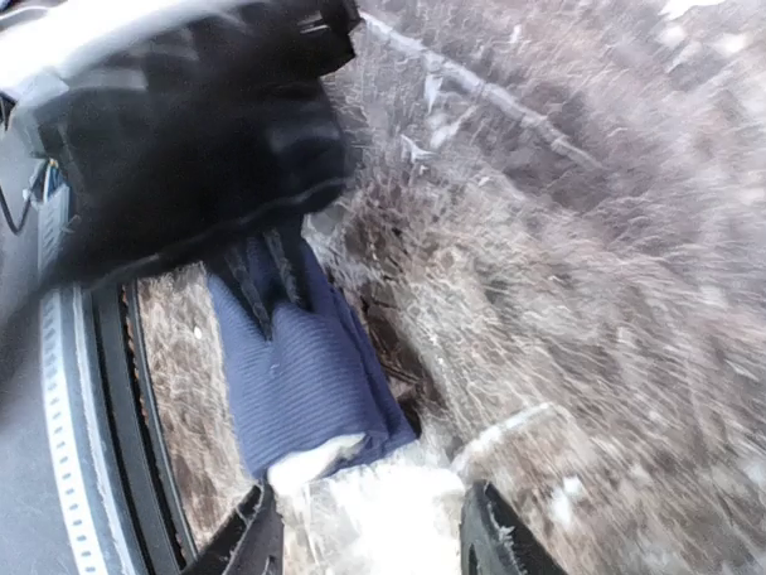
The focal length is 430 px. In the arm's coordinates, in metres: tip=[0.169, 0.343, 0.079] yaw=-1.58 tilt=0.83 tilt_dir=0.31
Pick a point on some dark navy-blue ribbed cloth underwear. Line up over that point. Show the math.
Dark navy-blue ribbed cloth underwear: at (306, 378)
Spot straight below the gripper: (427, 492)
Error right in the image ≈ -0.026 m
Error up in the image ≈ 0.039 m
Image right, in the arm's axes = (cos(yaw), sin(yaw)) = (cos(-1.58), sin(-1.58)) = (-0.009, -1.000)
Image up, in the arm's axes = (-sin(yaw), cos(yaw)) = (1.000, -0.009)
Move = error right × image right + error up × image up = -0.026 × (-0.009, -1.000) + 0.039 × (1.000, -0.009) = (0.039, 0.026) m
New position = tip + move = (0.169, 0.343) + (0.039, 0.026) = (0.208, 0.369) m
Distance to move = √(0.039² + 0.026²) = 0.047 m
Lined up before moving (within 0.02 m)? 0.047 ≥ 0.02, so no
